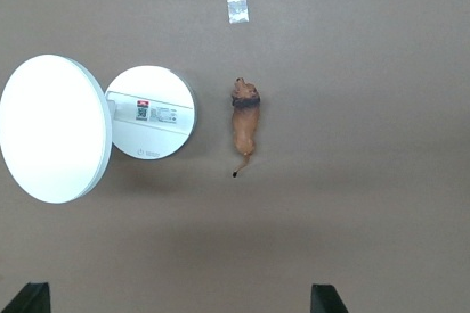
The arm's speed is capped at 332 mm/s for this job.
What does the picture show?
A small brown lion figure lies on a plain grey-brown surface to the right of two white discs, with dark gripper tips at the bottom edge.
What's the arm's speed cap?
332 mm/s
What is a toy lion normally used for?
It is normally used for play or decoration.
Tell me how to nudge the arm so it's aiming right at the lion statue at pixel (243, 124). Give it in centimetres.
right: 4.9 cm, up: 3.5 cm
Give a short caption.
A toy lion beside two round white discs on a plain surface.
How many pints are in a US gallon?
There are 8 US pints in a US gallon.
